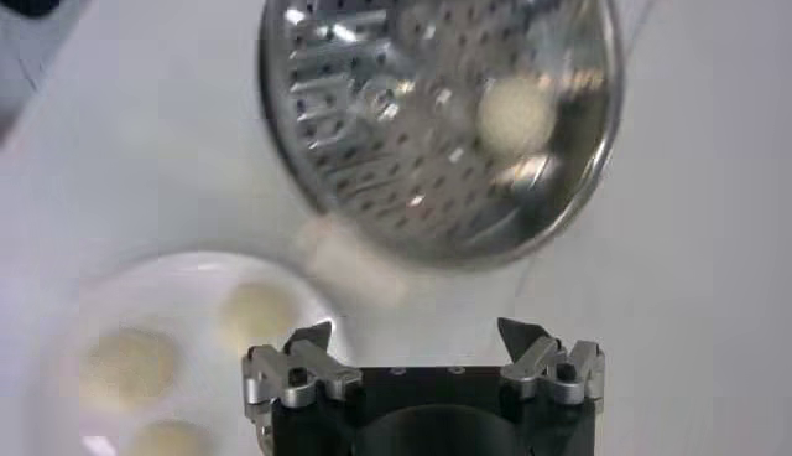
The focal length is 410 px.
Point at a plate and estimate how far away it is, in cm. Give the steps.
Pixel: (166, 296)
Edges: (189, 253), (189, 421)
Apparent size = 421 - 253 = 168 px
True size: about 18.2 cm
Distance from the camera = focal length * true size / apparent size = 410 * 18.2 / 168 = 44.4 cm
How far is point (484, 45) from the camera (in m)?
0.374
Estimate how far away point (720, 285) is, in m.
0.687
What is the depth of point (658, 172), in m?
0.626
